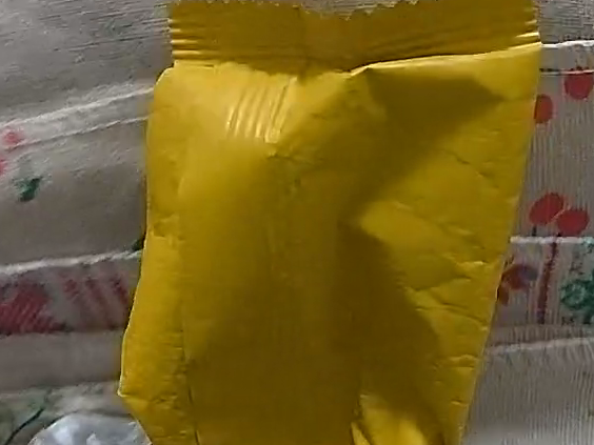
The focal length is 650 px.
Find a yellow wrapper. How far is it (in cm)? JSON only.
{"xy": [332, 166], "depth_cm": 8.2}
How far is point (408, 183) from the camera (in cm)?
8.4
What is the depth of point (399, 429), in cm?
9.7
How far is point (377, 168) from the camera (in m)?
0.084
